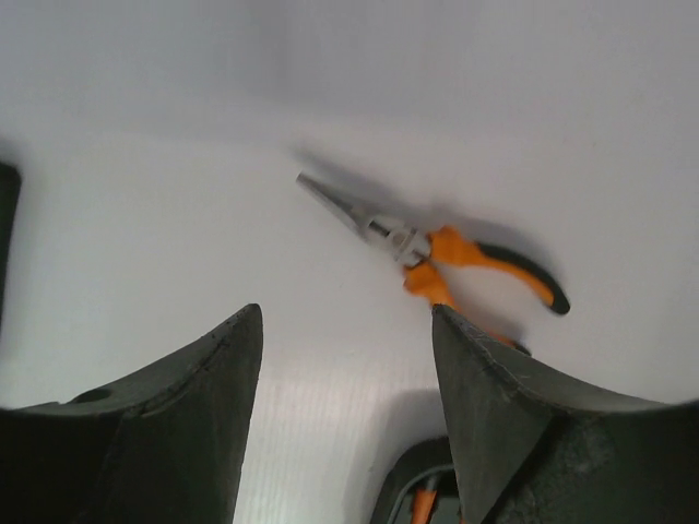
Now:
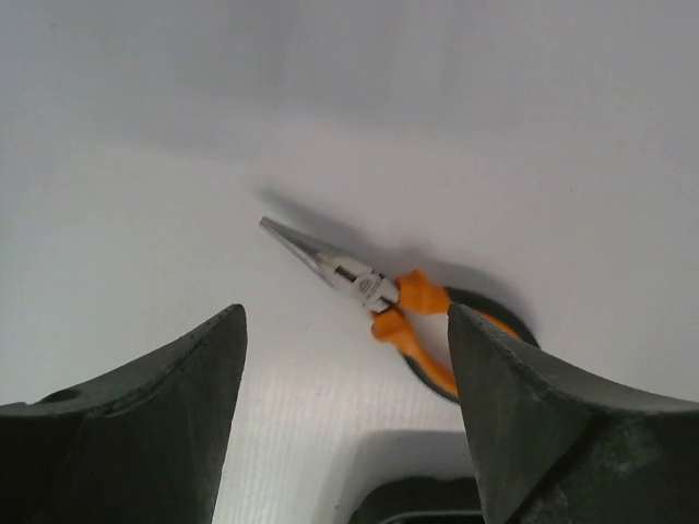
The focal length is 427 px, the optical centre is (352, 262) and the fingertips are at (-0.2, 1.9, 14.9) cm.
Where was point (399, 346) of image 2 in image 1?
[431, 299]
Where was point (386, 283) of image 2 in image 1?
[418, 237]
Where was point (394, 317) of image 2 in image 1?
[426, 270]
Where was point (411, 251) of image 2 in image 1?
[440, 207]
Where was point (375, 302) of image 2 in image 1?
[408, 256]
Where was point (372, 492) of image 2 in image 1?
[407, 452]
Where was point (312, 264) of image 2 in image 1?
[347, 219]
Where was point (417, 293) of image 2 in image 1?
[449, 246]
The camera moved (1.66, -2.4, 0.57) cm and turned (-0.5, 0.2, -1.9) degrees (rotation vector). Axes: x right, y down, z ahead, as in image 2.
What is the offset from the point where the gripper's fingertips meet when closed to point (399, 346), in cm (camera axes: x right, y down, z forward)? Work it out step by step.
Same point in image 1: (431, 299)
Lens distortion: small
Corrected for the turn = (431, 299) rotated by (0.5, -0.2, 1.9) degrees = (428, 298)
Shift in y = 298 - 346 = -48 px
Pixels from centre = 298 - 262 = 36 px
Depth = (focal length * move down - pixels from centre * move ahead) / shift = (427 * (-2.4) - 36 * 0.57) / (-48) = (-1024.8 - 20.52) / (-48) = -1045.32 / (-48) = 21.8 cm
Right of the camera = (x - centre x) * depth / focal length = (399 - 352) * 21.8 / 427 = 2.4 cm
Down from the camera = (y - centre y) * depth / focal length = (346 - 262) * 21.8 / 427 = 4.3 cm
Offset = (right, down, depth) - fingertips = (2.4, 4.3, 21.8) - (-0.2, 1.9, 14.9) = (2.6, 2.4, 6.9) cm
Between the fingers? no
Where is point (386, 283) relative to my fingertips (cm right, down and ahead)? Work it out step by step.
Same point in image 1: (418, 237)
Lens distortion: small
Corrected for the turn = (418, 237) rotated by (0.5, -0.2, 1.9) degrees = (417, 235)
Shift in y = 235 - 283 = -48 px
Pixels from centre = 235 - 262 = -27 px
Depth = (focal length * move down - pixels from centre * move ahead) / shift = (427 * (-2.4) - (-27) * 0.57) / (-48) = (-1024.8 - (-15.39)) / (-48) = -1009.41 / (-48) = 21.0 cm
Right of the camera = (x - centre x) * depth / focal length = (386 - 352) * 21.0 / 427 = 1.7 cm
Down from the camera = (y - centre y) * depth / focal length = (283 - 262) * 21.0 / 427 = 1.0 cm
Offset = (right, down, depth) - fingertips = (1.7, 1.0, 21.0) - (-0.2, 1.9, 14.9) = (1.9, -0.9, 6.1) cm
Between the fingers? no
